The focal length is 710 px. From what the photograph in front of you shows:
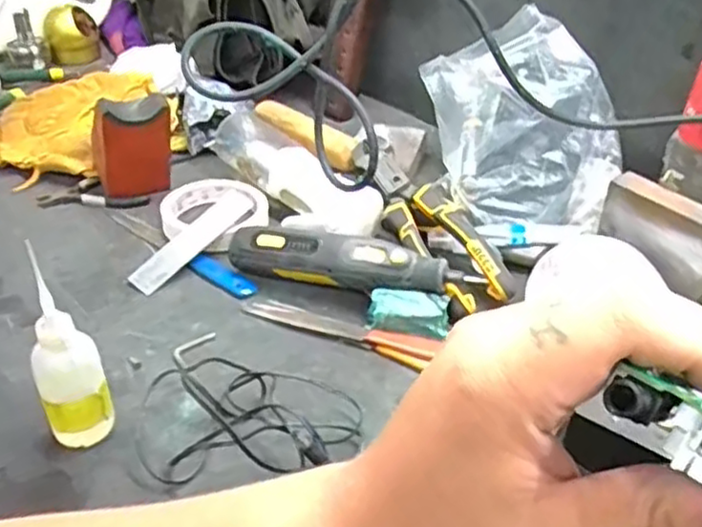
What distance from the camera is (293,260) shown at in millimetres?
547

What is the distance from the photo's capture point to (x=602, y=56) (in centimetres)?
65.6

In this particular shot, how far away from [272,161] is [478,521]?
475 mm

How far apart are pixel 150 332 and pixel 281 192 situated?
18.8 centimetres

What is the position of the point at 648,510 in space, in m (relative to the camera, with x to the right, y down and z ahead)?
(0.088, 0.073, 0.209)

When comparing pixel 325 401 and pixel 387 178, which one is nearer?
pixel 325 401

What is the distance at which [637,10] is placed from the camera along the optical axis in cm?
61.3

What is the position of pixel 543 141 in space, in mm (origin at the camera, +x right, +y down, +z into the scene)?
(168, -106, 615)

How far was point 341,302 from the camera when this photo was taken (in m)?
0.56

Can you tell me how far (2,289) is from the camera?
1.797ft

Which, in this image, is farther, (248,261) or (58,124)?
(58,124)

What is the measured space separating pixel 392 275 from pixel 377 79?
1.295ft

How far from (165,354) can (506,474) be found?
349 millimetres

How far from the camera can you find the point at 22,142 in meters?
0.71

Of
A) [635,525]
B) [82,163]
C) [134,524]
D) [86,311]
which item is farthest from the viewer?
[82,163]

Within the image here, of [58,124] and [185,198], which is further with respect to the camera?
[58,124]

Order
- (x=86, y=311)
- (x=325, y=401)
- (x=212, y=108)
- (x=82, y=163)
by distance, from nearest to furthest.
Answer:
(x=325, y=401) < (x=86, y=311) < (x=82, y=163) < (x=212, y=108)

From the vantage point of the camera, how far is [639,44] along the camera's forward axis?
24.61 inches

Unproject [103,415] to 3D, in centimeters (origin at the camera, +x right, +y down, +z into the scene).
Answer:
(-15.0, 9.2, 43.0)

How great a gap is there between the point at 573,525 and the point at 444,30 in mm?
667

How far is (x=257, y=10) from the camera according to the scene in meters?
0.81

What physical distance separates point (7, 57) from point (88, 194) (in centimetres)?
38.0

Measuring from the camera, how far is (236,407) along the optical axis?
0.45m
